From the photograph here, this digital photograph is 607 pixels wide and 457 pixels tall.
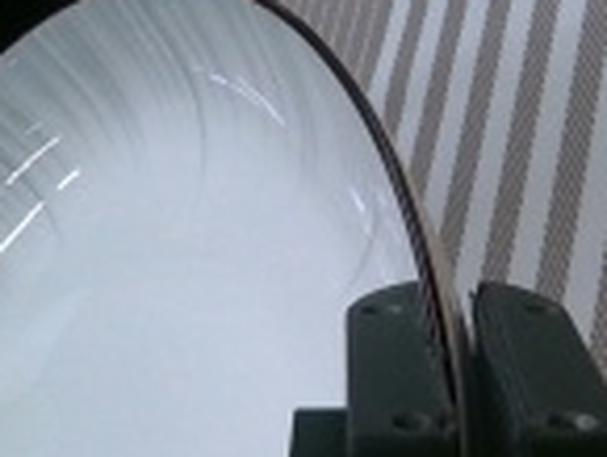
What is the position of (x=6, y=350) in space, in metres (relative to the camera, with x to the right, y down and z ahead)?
(-0.063, 0.026, 0.197)

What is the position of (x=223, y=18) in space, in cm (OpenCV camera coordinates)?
(-1.3, -3.6, 16.1)

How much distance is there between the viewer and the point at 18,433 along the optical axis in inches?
7.46

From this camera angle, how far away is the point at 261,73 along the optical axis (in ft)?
0.516

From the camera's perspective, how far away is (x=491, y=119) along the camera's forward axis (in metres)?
0.311

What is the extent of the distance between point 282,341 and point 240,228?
0.026 m

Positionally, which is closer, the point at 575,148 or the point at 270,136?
the point at 270,136

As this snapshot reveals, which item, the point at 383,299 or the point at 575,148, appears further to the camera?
the point at 575,148

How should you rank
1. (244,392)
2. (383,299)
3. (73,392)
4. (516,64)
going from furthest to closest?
(516,64) > (73,392) > (244,392) > (383,299)

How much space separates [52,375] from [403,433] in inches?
5.10

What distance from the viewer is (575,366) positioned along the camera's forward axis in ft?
0.272

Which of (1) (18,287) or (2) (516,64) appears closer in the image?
(1) (18,287)

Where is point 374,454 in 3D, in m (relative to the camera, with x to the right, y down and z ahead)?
(0.006, 0.019, 0.074)

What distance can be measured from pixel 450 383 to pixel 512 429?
11 mm

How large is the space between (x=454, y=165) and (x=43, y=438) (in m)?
0.180

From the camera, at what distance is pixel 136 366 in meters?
0.176

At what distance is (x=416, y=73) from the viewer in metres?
0.356

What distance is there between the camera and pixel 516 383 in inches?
3.14

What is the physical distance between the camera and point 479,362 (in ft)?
0.303

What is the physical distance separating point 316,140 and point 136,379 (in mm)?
62

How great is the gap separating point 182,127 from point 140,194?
0.67 inches

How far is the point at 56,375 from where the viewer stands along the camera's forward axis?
18.8 cm

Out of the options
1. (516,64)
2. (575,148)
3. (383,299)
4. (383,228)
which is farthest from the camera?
(516,64)
